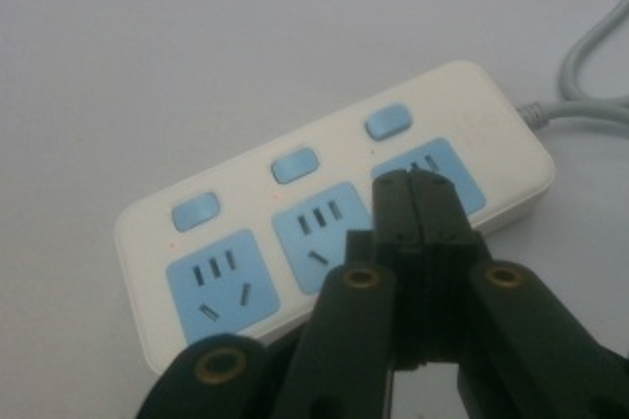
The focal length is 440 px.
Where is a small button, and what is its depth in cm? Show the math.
Pixel: (199, 211)
Edges: (175, 221), (216, 201)
Apparent size = sqrt((216 - 175)^2 + (221 - 201)^2) = 46 px
Actual size: about 1.8 cm
Depth = focal length * actual size / apparent size = 440 * 1.8 / 46 = 17.2 cm
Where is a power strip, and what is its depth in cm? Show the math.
Pixel: (231, 241)
Edges: (131, 303), (524, 127)
Apparent size = sqrt((524 - 131)^2 + (303 - 127)^2) = 431 px
Actual size: about 16.6 cm
Depth = focal length * actual size / apparent size = 440 * 16.6 / 431 = 16.9 cm
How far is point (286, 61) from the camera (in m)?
0.239
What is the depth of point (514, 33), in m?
0.241
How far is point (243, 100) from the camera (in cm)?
22.9
